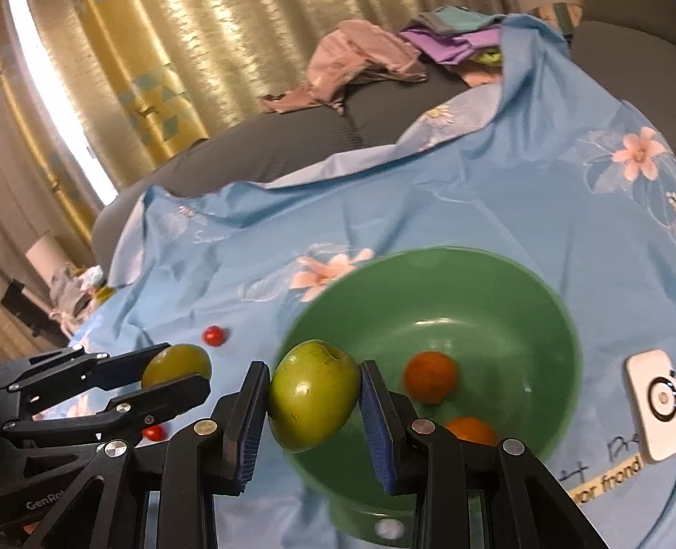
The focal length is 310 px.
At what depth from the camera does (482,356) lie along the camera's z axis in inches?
8.97

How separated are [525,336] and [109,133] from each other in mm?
1288

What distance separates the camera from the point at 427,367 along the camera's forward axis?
0.21 metres

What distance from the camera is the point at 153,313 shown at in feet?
1.55

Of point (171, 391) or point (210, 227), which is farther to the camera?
point (210, 227)

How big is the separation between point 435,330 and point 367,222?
0.778 ft

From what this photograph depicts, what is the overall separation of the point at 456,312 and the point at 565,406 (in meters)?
0.15

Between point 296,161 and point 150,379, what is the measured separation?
1.817ft

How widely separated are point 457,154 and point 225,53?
2.793 feet

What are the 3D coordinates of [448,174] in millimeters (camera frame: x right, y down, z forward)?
(180, -162, 459)

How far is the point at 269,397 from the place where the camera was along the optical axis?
0.10 metres

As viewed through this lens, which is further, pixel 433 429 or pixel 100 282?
pixel 100 282

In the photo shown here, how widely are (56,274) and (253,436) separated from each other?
1000 mm

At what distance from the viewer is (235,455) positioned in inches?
2.57

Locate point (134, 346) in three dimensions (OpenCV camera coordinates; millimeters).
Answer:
(-303, 105, 379)

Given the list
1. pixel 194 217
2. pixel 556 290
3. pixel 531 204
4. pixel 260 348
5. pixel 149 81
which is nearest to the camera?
pixel 556 290

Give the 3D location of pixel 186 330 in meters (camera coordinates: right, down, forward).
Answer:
(-0.218, 0.080, 0.402)

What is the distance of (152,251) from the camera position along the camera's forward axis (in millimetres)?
623

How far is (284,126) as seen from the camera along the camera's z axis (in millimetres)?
599

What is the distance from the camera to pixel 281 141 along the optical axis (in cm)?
59.9

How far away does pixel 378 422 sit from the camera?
0.08 m

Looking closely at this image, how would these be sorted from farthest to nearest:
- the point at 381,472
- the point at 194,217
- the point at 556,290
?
the point at 194,217, the point at 556,290, the point at 381,472

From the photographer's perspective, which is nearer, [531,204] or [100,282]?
[531,204]
